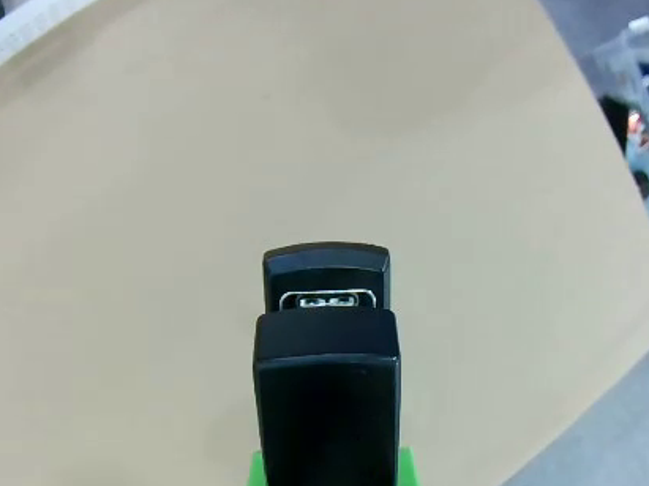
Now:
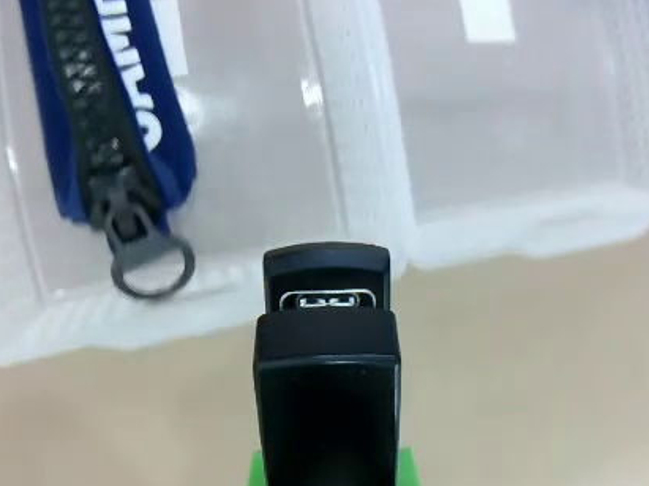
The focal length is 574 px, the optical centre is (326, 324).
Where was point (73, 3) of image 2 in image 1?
out of view
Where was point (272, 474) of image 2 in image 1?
on the gripper
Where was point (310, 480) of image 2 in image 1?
on the gripper
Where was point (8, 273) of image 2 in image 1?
out of view
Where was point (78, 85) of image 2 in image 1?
out of view
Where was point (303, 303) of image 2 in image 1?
moved
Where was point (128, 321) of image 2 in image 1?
out of view
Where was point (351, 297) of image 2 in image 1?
moved
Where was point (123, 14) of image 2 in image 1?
out of view
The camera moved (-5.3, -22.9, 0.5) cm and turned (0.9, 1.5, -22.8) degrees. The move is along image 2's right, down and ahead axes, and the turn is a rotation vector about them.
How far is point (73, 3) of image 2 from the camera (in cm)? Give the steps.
Match in image 1: out of view, so can't triangulate
Estimated depth ≈ 20.6 cm
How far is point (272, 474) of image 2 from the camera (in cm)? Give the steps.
Match in image 1: it moves with the camera, so can't triangulate
Estimated depth ≈ 10.8 cm
